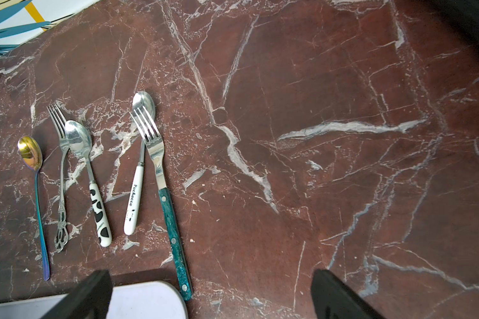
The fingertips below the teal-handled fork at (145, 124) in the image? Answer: yes
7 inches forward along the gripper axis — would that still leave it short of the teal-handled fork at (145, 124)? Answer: yes
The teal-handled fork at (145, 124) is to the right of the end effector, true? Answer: no
